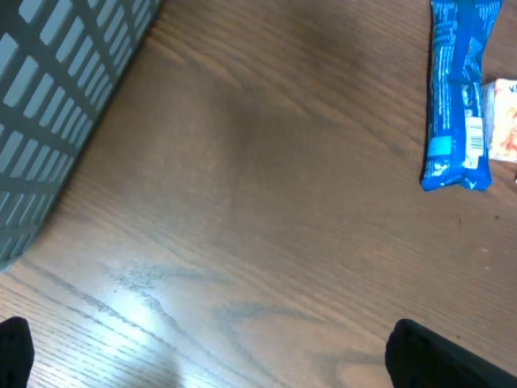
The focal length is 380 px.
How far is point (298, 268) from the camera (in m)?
0.367
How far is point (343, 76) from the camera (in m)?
0.378
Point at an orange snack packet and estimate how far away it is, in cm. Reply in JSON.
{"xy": [516, 99], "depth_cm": 35.2}
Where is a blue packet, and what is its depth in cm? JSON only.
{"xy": [464, 17], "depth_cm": 35.8}
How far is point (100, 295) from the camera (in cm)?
35.9
